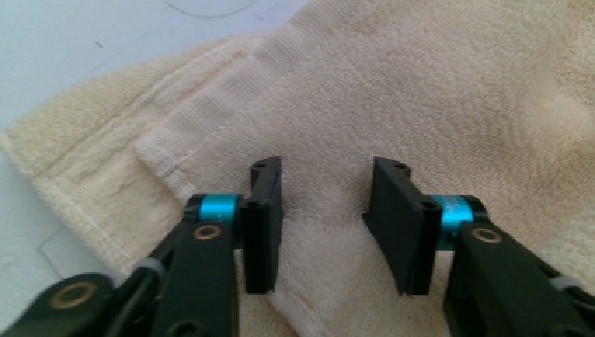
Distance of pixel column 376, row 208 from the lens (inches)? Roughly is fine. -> Around 4 inches.
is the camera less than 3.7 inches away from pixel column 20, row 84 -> no
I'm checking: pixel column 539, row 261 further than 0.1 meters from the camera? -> no
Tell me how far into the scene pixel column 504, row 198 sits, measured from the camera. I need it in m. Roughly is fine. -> Close to 0.10 meters.
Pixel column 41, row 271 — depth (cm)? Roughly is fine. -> Approximately 10 centimeters.
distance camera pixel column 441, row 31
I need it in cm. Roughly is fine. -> Estimated at 14 centimeters.
